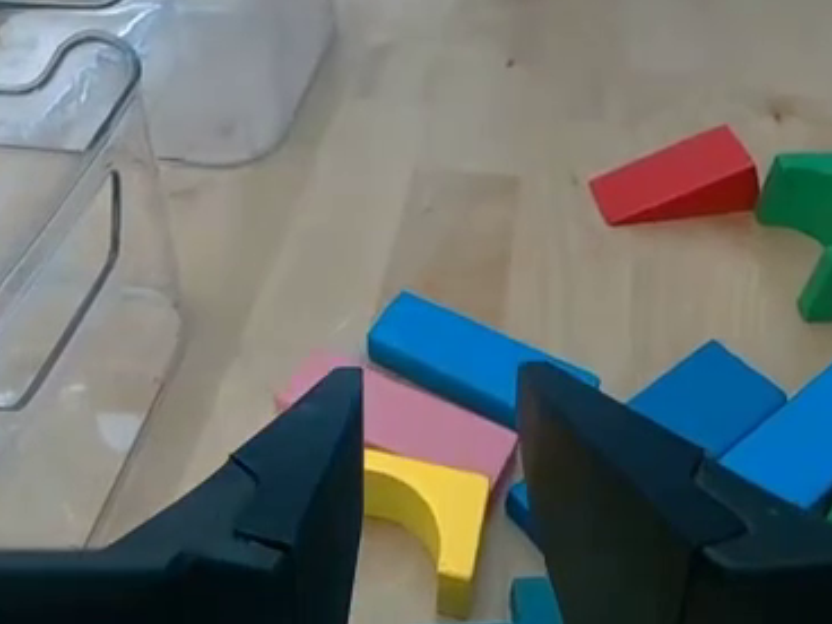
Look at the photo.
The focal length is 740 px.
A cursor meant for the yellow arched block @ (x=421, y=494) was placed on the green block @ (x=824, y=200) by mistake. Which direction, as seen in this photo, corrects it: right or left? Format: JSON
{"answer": "left"}
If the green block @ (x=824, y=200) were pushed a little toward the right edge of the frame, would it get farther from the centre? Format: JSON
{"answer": "yes"}
